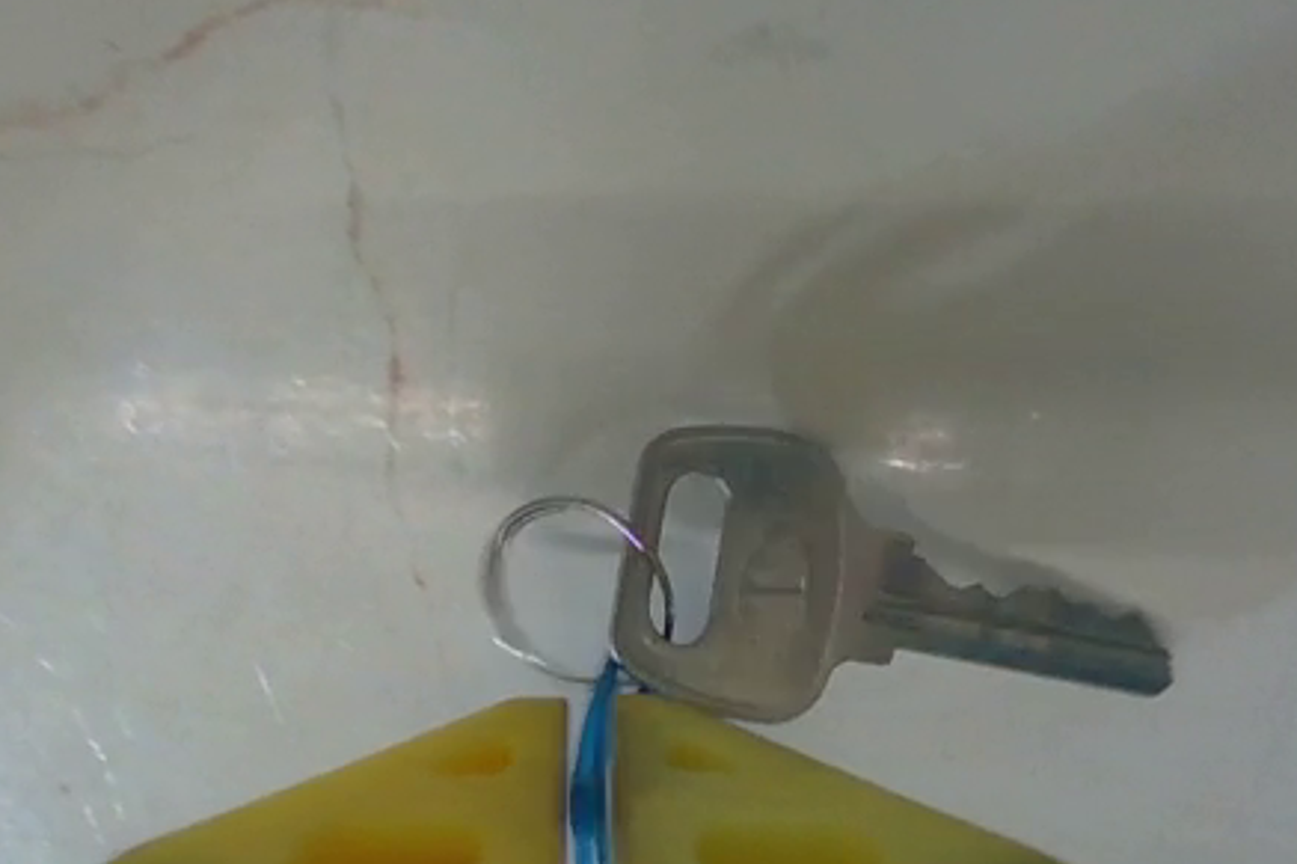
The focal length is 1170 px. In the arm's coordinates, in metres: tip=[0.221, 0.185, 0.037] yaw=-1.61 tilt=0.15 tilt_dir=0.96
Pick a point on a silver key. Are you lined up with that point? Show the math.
Silver key: pixel (814, 589)
Spot straight below the gripper: (619, 608)
Offset right in the image ≈ 0.018 m
Offset up in the image ≈ 0.005 m
Image right, in the arm's axes = (cos(yaw), sin(yaw)) = (cos(-1.61), sin(-1.61)) = (-0.039, -0.999)
Image up, in the arm's axes = (-sin(yaw), cos(yaw)) = (0.999, -0.039)
Move = offset right · image right + offset up · image up = 0.018 · (-0.039, -0.999) + 0.005 · (0.999, -0.039) = (0.004, -0.018) m
Goal = tip + move = (0.221, 0.185) + (0.004, -0.018) = (0.225, 0.167) m
Distance to move = √(0.004² + (-0.018)²) = 0.018 m
Lined up (within 0.02 m)? 0.018 < 0.02, so yes
